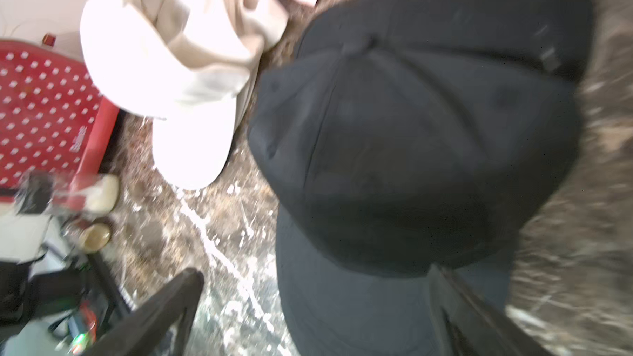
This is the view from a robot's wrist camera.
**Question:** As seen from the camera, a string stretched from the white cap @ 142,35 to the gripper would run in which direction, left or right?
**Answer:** right

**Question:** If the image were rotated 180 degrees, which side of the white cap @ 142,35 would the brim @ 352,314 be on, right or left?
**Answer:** left

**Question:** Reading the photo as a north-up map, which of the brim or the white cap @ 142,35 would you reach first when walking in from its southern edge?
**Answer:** the brim

